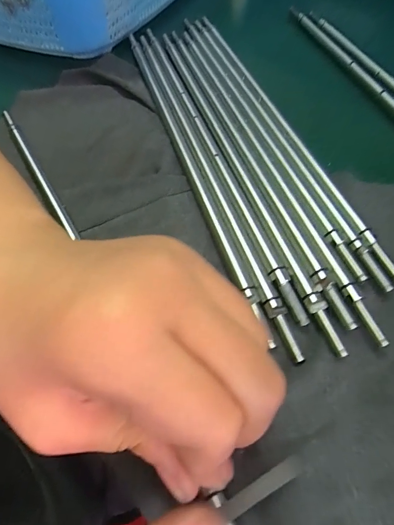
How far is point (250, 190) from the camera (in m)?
0.192
